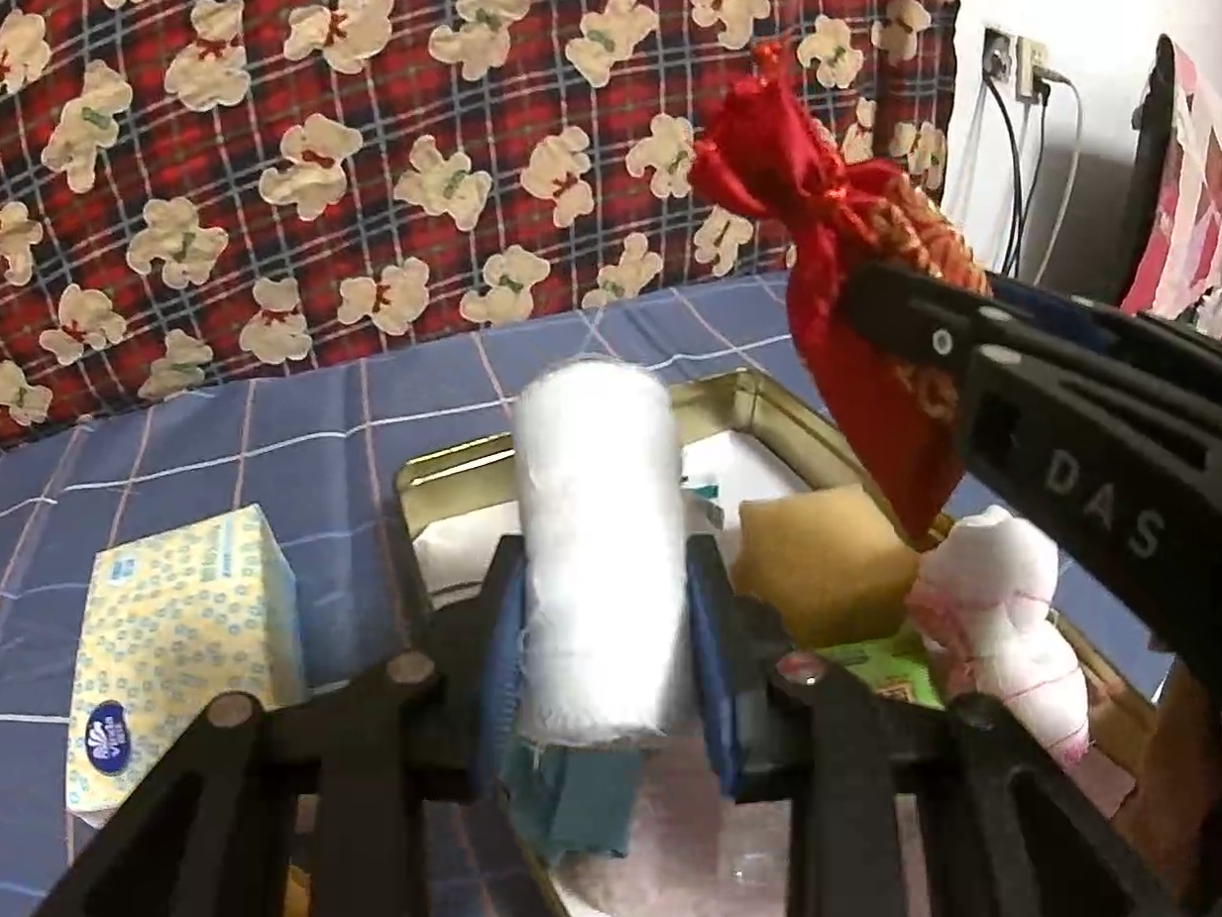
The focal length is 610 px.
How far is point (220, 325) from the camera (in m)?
0.379
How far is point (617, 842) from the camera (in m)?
0.121
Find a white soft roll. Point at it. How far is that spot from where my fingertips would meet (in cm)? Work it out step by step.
Where the fingertips would meet: pixel (606, 558), depth ≈ 13.1 cm
White soft roll: pixel (594, 426), depth ≈ 12.2 cm
Forward = object depth - fingertip depth = 12.2 - 13.1 = -0.9 cm
Right of the fingertips ≈ -0.2 cm
Down from the fingertips ≈ -3.0 cm
Total distance = √(forward² + right² + down²) = √((-0.9)² + (-0.2)² + (-3.0)²) = 3.1 cm
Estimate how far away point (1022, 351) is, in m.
0.086
